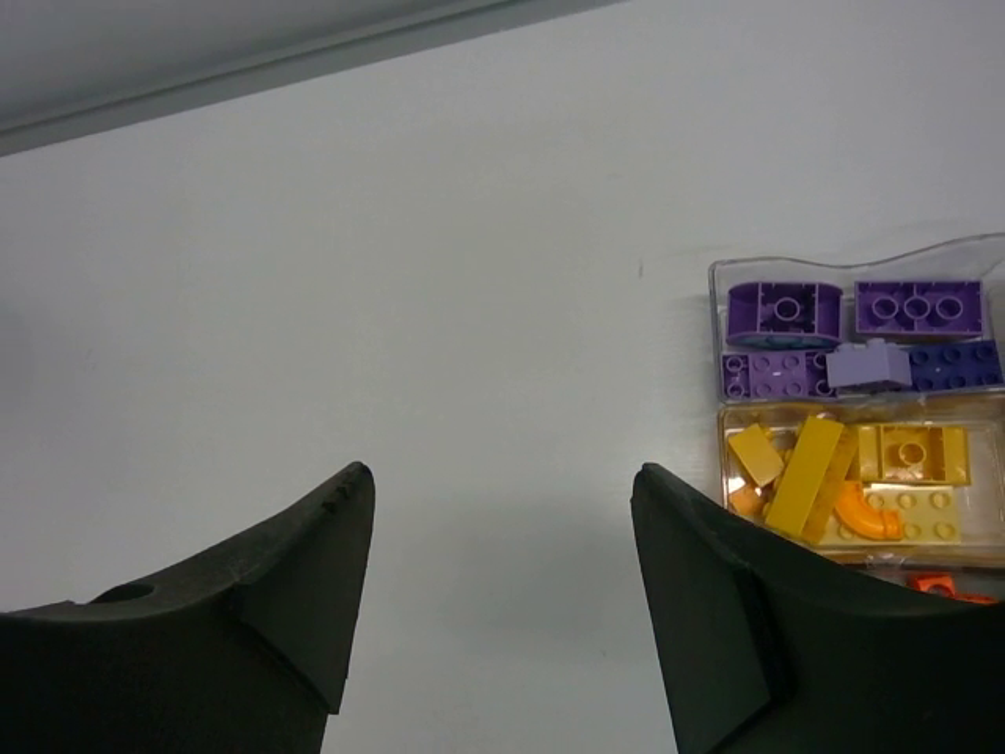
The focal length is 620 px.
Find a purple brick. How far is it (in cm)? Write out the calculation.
Pixel: (877, 365)
Edges: (869, 341), (869, 388)
Size in the image = 388 - 341 = 47 px
Actual size ≈ 2.5 cm
Depth = focal length · actual size / size in the image = 620 · 2.5 / 47 = 33.0 cm
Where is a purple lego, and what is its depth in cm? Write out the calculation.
Pixel: (905, 310)
Edges: (919, 281), (919, 336)
Size in the image = 336 - 281 = 55 px
Actual size ≈ 3.1 cm
Depth = focal length · actual size / size in the image = 620 · 3.1 / 55 = 34.9 cm
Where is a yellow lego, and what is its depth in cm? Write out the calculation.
Pixel: (762, 464)
Edges: (743, 430), (772, 481)
Size in the image = √((772 - 743)² + (481 - 430)²) = 59 px
Actual size ≈ 3.1 cm
Depth = focal length · actual size / size in the image = 620 · 3.1 / 59 = 32.6 cm
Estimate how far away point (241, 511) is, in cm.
46.1
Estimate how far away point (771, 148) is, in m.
0.406
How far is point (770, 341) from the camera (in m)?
0.354
